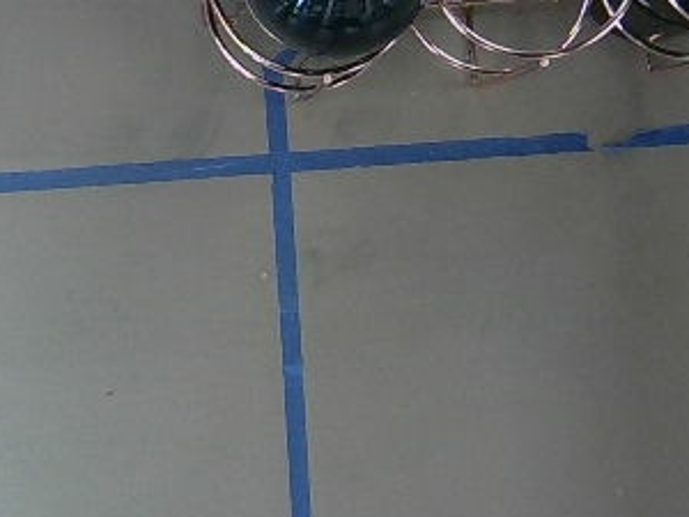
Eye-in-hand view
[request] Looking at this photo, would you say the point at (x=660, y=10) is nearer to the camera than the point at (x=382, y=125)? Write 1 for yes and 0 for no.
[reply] 1
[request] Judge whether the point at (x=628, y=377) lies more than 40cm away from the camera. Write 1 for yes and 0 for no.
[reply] 1
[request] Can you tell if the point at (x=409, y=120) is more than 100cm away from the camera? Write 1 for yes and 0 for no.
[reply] 0
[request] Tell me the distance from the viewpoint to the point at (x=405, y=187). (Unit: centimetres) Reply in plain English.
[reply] The point at (x=405, y=187) has a depth from the camera of 53.9cm.
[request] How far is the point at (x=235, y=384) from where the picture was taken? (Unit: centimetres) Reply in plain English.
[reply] From where the picture was taken, the point at (x=235, y=384) is about 53.5cm away.
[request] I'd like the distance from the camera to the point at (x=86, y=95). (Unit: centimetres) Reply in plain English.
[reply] By my estimate, the point at (x=86, y=95) is 51.8cm from the camera.
